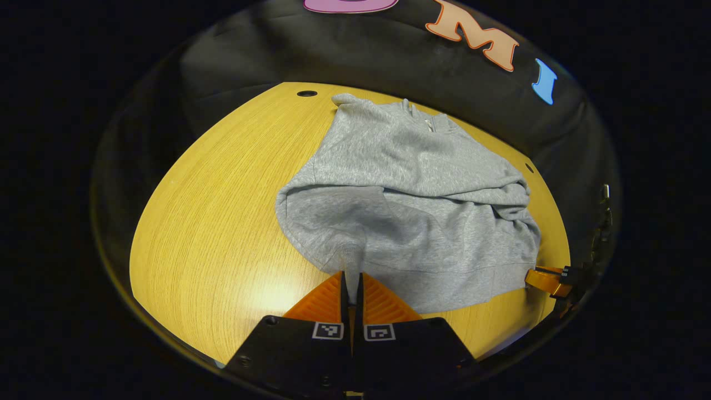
Question: Is it more than 0.1 metres from the camera to the spot at (x=437, y=210)? Return a boolean.
Answer: true

Question: Work out which of the spot at (x=329, y=174) and the spot at (x=343, y=85) is closer to the camera.
Answer: the spot at (x=329, y=174)

Question: Compute the depth difference, the spot at (x=295, y=104) minus the spot at (x=497, y=234). I need it in meters.
Answer: 0.137 metres

Question: How far apart are the spot at (x=497, y=234) and the spot at (x=329, y=174) in real space, point to point, in meters?
Answer: 0.240 metres

Question: distance from camera to the spot at (x=313, y=97), in meters?
Answer: 0.354 metres

Question: Give an estimate of the distance between the spot at (x=313, y=97) and the spot at (x=343, y=85). I need it in meters.
Answer: 0.158 metres

Question: quick q: the spot at (x=246, y=280) under 0.075 metres from the cam? Return a boolean.
Answer: false

